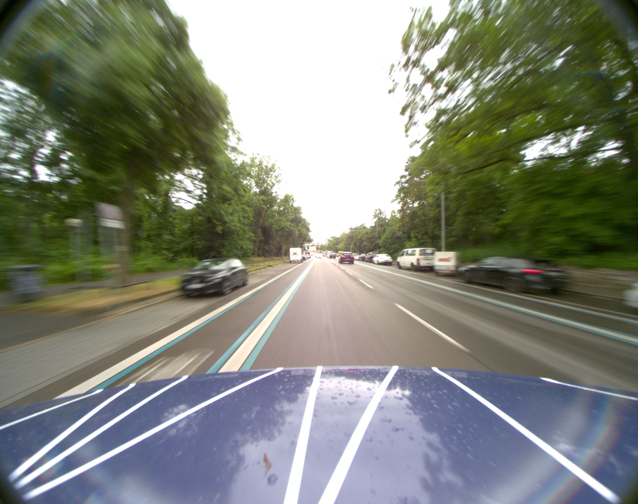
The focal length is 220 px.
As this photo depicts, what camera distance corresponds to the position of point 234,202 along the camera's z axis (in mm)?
29356

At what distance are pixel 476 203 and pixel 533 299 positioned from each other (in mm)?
13246

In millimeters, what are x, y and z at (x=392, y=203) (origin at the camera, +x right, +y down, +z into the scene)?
(19634, -13752, 60700)

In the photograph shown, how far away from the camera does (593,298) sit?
8.07 meters

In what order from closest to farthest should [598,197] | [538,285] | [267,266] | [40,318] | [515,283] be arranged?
[40,318], [538,285], [515,283], [598,197], [267,266]

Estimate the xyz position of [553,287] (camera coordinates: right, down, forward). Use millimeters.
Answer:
(8436, 1181, 8093)

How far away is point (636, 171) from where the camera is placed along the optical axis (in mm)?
10376

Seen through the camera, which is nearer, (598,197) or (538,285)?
(538,285)

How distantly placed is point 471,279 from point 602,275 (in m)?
4.74

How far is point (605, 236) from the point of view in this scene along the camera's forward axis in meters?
9.70

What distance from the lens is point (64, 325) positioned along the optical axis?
5517 millimetres

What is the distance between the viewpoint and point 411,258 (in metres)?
19.4

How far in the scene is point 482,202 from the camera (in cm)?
1901

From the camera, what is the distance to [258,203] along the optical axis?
42.9 metres

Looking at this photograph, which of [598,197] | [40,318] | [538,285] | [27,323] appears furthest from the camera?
[598,197]

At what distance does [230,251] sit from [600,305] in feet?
106

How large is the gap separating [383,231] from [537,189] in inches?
1334

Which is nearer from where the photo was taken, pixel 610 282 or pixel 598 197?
pixel 610 282

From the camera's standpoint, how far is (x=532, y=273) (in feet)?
27.4

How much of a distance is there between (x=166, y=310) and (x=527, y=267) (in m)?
13.0

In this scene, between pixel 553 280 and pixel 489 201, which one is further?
pixel 489 201

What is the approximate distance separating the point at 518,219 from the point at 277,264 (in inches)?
979

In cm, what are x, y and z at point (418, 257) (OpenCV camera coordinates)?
(803, 22, 1840)
